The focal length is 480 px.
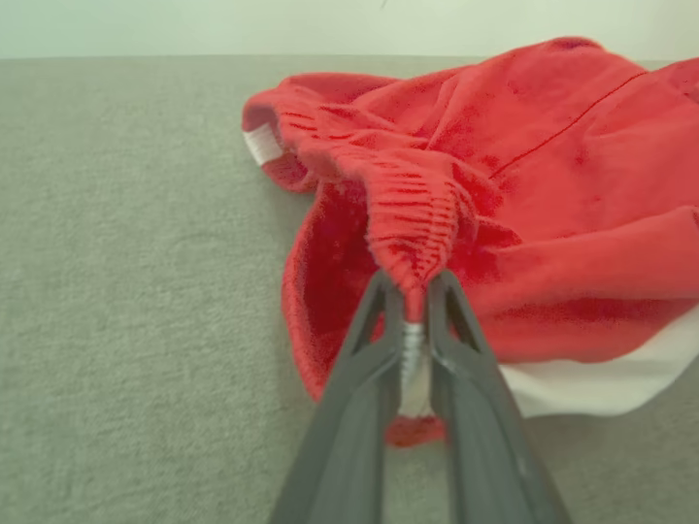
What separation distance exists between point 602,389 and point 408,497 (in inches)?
2.62

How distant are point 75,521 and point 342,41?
22.24 inches

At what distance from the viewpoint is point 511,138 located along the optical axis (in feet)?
0.699

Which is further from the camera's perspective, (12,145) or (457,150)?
(12,145)

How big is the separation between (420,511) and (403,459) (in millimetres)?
16

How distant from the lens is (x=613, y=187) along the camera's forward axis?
0.170 metres

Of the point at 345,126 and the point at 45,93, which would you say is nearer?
the point at 345,126

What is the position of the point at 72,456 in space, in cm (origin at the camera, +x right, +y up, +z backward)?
(-8.1, -5.7, -14.2)

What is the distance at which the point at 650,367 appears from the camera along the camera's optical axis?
0.441 ft

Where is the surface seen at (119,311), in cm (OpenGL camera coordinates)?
(-8.2, -1.8, -17.6)

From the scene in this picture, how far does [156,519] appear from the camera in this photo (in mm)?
132

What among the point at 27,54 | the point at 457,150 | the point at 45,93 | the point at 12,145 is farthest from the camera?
the point at 27,54

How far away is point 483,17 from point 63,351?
0.620 meters

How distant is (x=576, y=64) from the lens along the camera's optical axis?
8.31 inches

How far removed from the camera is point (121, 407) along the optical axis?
0.499 ft

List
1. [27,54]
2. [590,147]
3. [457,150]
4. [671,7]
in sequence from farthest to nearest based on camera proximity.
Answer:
[671,7]
[27,54]
[457,150]
[590,147]

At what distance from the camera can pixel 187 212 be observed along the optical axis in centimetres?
21.3

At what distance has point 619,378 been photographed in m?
0.133

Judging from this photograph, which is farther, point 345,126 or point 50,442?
point 345,126

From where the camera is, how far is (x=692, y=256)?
120mm

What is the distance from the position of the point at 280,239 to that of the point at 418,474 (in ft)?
0.363

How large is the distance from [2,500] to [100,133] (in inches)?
7.36

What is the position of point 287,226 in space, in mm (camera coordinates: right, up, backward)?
(-26, 16, -211)
